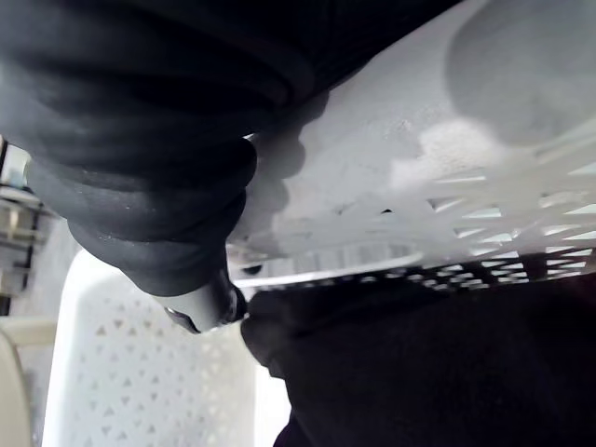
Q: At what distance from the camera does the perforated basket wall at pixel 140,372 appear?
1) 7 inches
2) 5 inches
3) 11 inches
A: 1)
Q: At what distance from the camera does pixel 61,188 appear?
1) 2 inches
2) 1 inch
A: 1)
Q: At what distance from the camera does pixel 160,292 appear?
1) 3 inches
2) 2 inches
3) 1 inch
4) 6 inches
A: 1)
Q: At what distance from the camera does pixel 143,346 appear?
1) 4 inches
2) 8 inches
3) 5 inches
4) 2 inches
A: 2)
